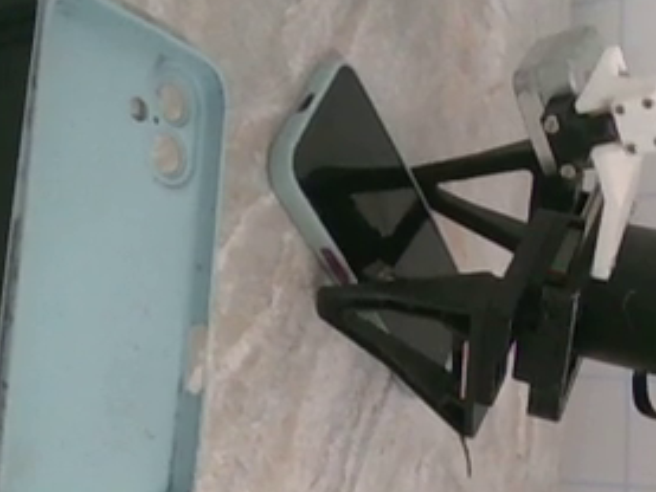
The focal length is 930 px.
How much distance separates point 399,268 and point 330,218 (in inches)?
2.21

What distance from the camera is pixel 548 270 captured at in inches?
12.84

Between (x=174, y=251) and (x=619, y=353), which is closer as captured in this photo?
(x=174, y=251)

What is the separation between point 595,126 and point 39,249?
182 mm

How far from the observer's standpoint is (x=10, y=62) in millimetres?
248

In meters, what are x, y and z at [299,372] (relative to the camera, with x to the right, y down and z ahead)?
(-0.011, 0.050, 0.361)

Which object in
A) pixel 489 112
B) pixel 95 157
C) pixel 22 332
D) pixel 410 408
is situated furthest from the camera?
pixel 489 112

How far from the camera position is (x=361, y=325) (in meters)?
0.364

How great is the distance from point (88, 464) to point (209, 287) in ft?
0.248

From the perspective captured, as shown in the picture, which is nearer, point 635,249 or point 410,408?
point 635,249

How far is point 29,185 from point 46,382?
0.054m

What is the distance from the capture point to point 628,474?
0.649 meters

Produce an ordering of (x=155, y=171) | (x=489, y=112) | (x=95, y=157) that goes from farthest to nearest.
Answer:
(x=489, y=112) → (x=155, y=171) → (x=95, y=157)

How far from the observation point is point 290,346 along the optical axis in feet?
1.170

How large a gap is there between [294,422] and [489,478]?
7.56 inches

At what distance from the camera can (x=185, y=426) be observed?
299 mm

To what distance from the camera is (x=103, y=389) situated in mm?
277

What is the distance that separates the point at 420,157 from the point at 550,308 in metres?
0.156

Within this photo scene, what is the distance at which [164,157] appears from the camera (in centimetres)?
30.7

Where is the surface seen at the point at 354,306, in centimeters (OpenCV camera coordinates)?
(1.0, 2.4, 35.9)

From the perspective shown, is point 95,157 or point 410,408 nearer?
point 95,157

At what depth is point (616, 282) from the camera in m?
0.340

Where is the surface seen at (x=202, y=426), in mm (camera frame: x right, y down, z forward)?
(-40, 59, 301)
